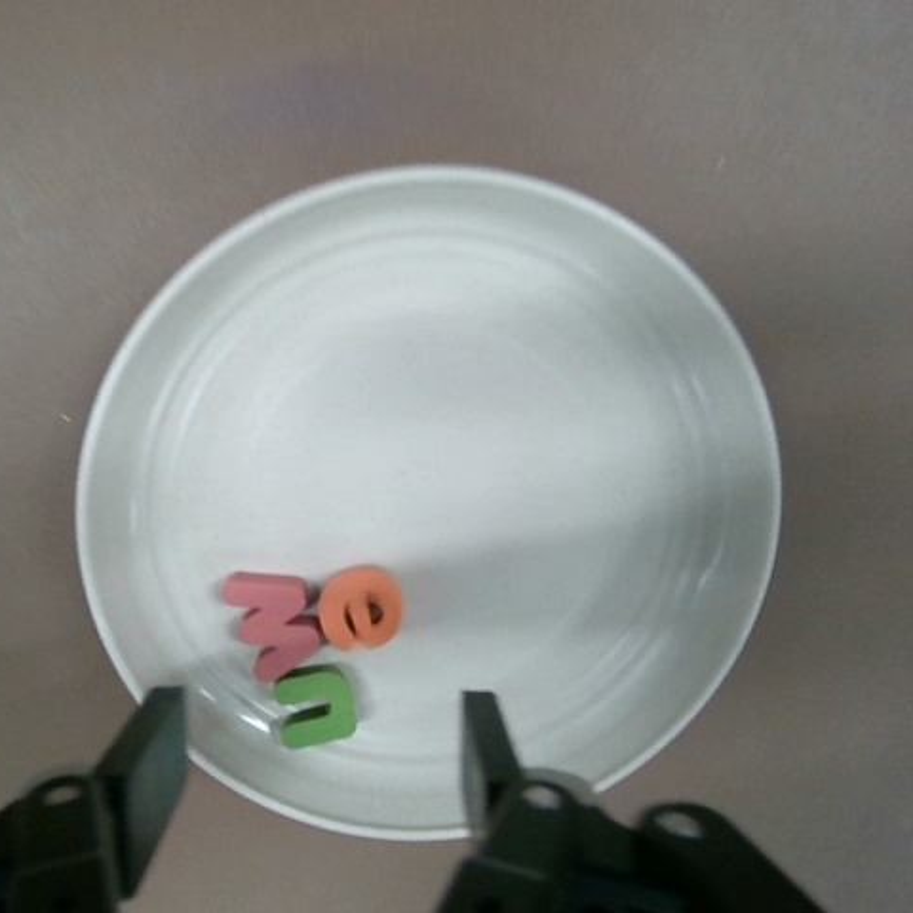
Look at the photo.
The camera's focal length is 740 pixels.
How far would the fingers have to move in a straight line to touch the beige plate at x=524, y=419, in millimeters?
106 mm

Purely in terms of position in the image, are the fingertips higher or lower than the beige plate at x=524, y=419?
lower

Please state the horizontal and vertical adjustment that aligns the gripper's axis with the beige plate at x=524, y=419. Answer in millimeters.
right by 56 mm, then up by 65 mm

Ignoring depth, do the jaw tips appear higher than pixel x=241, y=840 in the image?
yes

